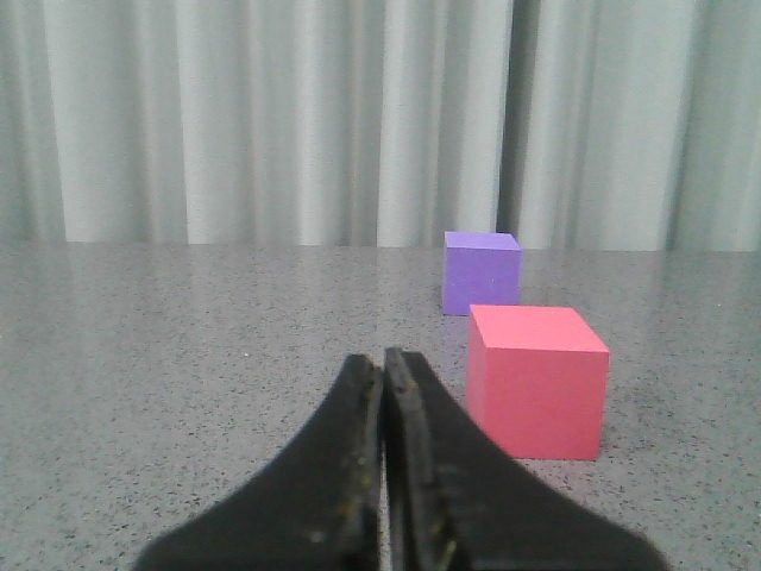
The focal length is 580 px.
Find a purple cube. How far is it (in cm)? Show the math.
Location: (482, 271)
Edge pixels: (443, 272), (519, 276)
Apparent span = sqrt((519 - 443)^2 + (276 - 272)^2) = 76 px
Real span: about 6.2 cm
Distance from the camera = focal length * real span / apparent span = 580 * 6.2 / 76 = 47.3 cm
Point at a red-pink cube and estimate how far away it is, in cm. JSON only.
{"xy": [535, 378], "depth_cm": 28.9}
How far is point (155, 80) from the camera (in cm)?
69.5
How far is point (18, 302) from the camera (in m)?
0.504
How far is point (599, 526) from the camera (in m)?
0.058
